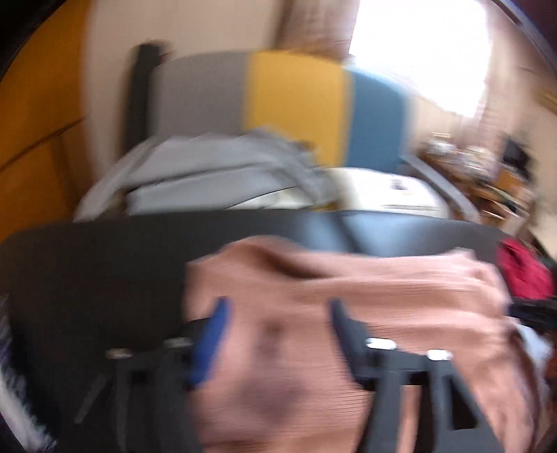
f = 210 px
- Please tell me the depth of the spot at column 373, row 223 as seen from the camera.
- The camera is 369 millimeters from the spot at column 373, row 223.
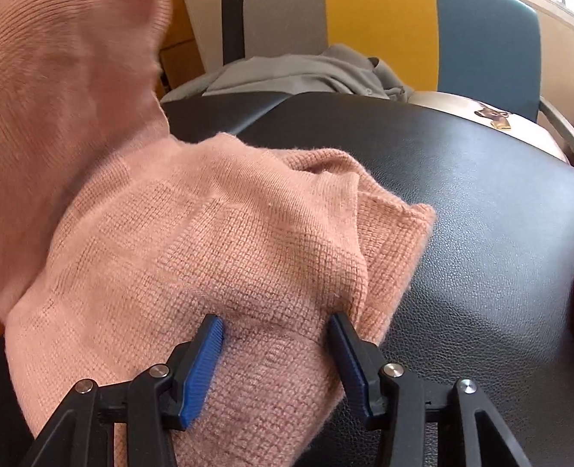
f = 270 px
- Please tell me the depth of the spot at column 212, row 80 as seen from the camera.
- The camera is 833 millimeters from the spot at column 212, row 80.
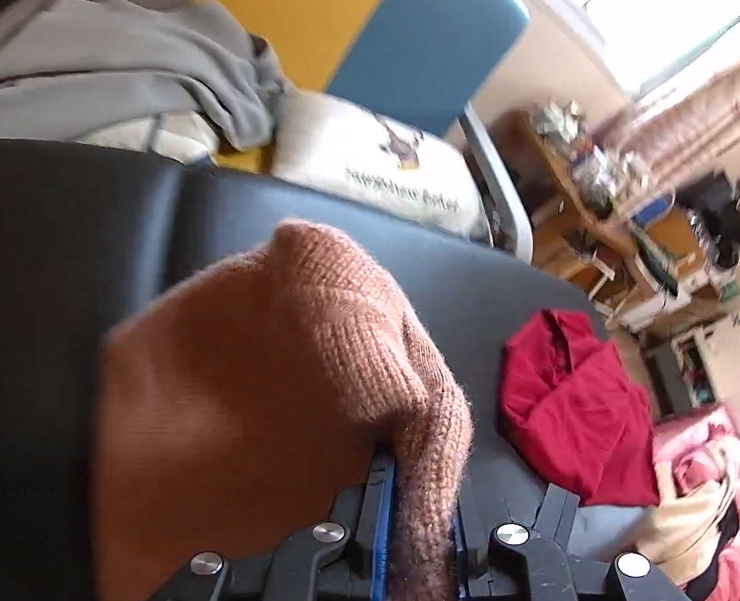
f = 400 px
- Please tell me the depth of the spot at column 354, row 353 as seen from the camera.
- The camera is 112 millimeters from the spot at column 354, row 353.
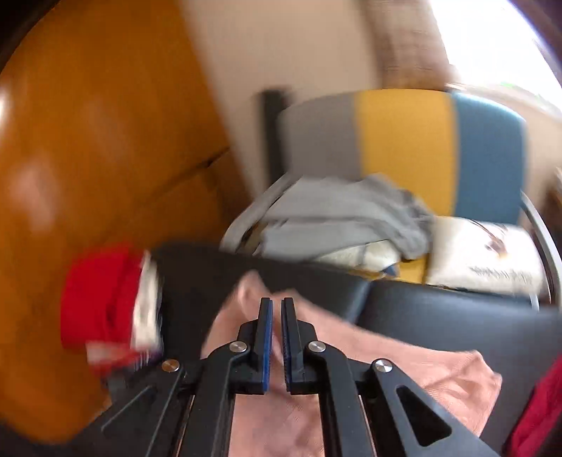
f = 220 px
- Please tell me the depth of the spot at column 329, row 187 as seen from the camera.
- The camera is 856 millimeters from the spot at column 329, row 187.
